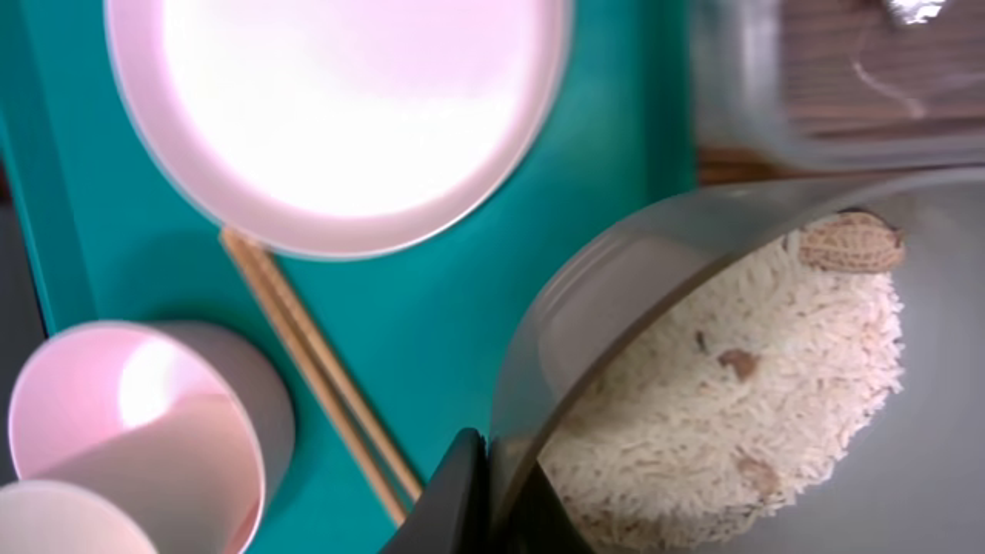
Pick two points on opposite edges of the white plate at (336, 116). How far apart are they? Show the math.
True span ≈ 16.8 cm
Edge pixels: (139, 129), (537, 129)
Span in the image = 537 − 139 = 398 px
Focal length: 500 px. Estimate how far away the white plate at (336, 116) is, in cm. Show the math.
Depth = focal length × true span / span in the image = 500 × 16.8 / 398 = 21.1 cm
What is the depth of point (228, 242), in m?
0.229
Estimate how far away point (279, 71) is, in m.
0.216
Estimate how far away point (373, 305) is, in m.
0.233
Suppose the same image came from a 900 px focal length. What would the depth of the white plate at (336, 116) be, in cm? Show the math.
Depth = focal length × true span / span in the image = 900 × 16.8 / 398 = 38.0 cm
